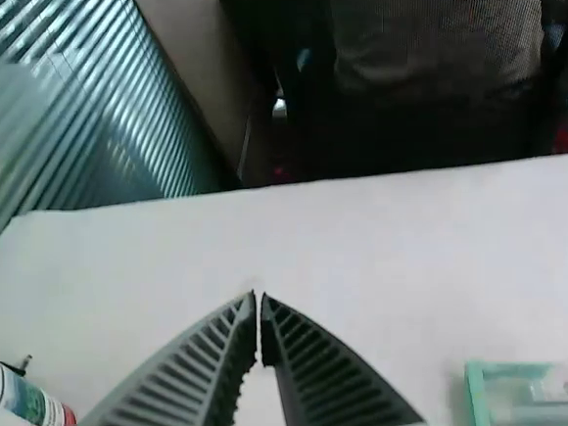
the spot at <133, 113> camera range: 99.2 cm
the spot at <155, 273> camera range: 49.6 cm
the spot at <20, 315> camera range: 51.3 cm
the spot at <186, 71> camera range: 118.9 cm
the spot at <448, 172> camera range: 47.5 cm
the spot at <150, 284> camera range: 48.8 cm
